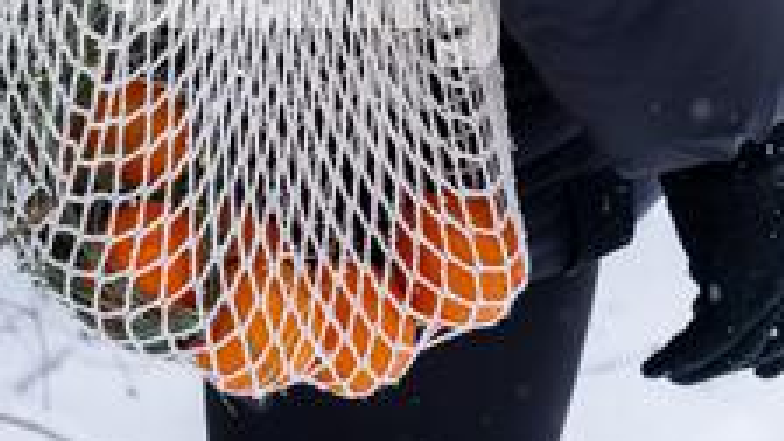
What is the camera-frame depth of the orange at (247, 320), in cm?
123.8
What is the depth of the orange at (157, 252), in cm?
122.9
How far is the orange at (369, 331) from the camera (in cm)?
126.3
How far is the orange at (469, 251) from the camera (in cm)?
127.1
